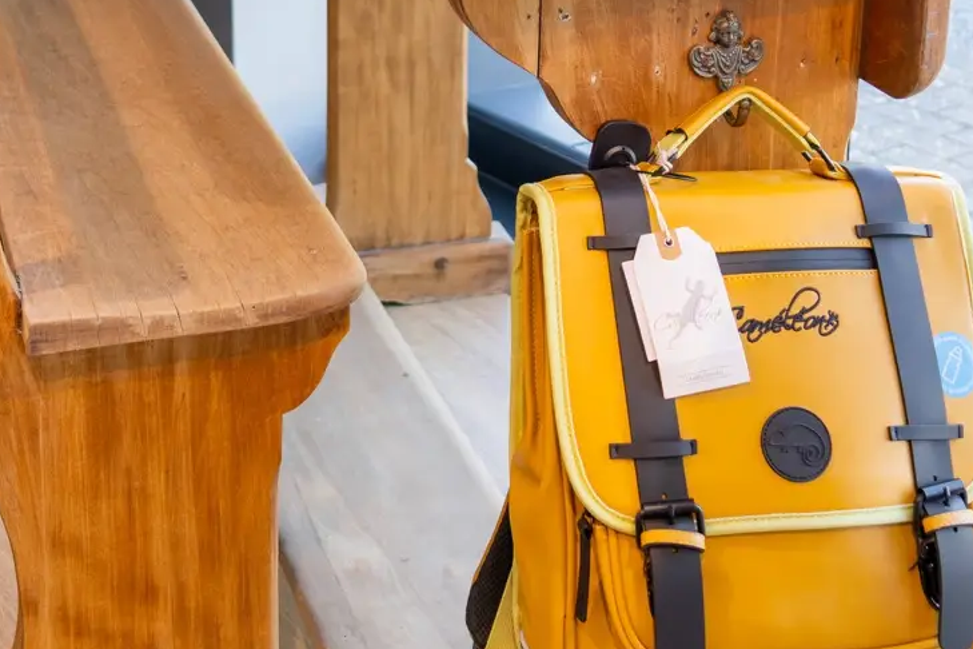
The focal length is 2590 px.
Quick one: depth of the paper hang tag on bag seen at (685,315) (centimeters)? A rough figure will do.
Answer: 197 cm
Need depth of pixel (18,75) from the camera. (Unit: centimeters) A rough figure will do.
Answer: 239 cm
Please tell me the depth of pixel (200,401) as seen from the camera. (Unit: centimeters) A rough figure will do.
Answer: 203 cm
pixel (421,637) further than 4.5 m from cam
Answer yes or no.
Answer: no
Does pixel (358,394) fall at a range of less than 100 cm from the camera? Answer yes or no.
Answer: no
